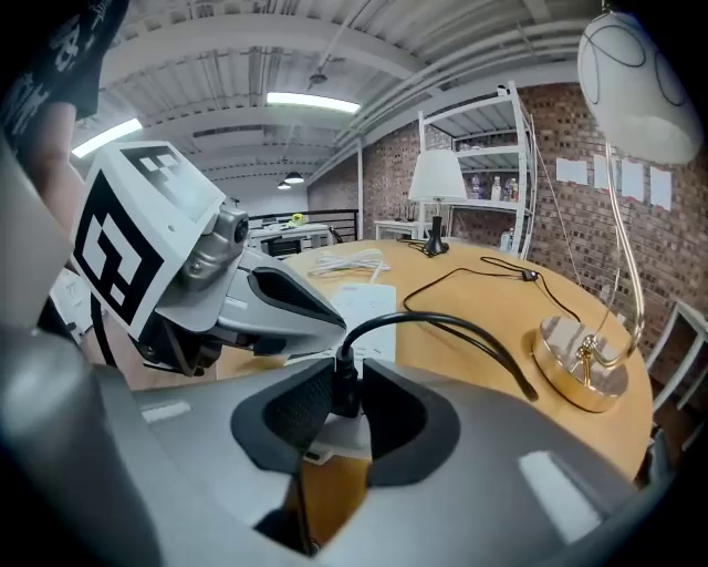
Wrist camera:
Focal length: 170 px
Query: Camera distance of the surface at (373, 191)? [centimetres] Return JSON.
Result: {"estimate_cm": 296.1}
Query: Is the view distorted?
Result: Yes, by a fisheye lens
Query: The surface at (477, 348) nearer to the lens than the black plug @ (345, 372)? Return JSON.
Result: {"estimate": false}
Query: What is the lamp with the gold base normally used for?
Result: It is used to light up the area around it.
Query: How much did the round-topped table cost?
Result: Can't tell from the photo
